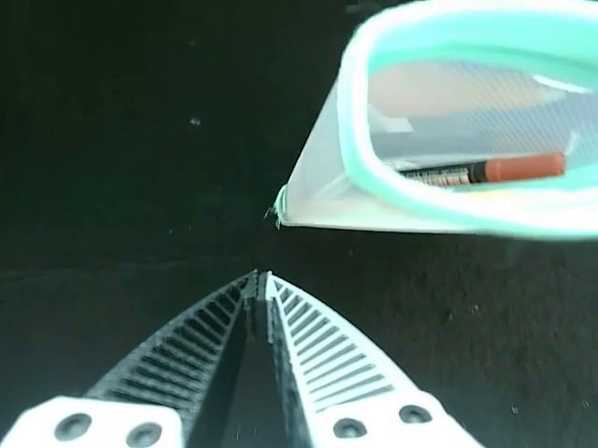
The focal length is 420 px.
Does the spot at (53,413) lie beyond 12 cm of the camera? no
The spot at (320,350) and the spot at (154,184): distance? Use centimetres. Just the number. 21.4
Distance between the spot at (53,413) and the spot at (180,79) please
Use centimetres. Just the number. 25.3
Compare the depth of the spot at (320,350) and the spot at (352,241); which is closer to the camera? spot at (320,350)
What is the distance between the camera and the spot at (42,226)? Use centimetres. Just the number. 27.2
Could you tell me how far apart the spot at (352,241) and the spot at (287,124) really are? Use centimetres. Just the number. 9.2
